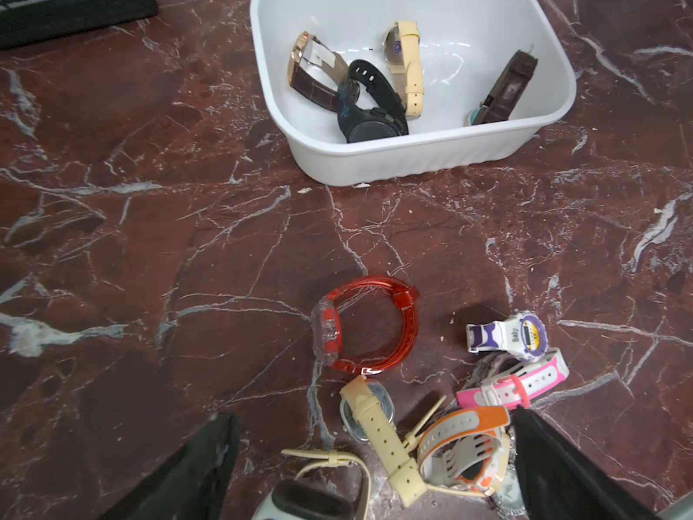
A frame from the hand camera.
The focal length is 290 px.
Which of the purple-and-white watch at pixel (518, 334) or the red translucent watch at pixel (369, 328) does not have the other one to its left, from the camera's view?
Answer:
the red translucent watch
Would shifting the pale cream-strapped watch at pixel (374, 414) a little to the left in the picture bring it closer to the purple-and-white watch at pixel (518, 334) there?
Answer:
no
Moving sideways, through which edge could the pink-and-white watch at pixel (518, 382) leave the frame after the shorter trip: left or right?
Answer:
right
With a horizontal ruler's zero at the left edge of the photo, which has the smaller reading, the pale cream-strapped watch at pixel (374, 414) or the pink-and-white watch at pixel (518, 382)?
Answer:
the pale cream-strapped watch
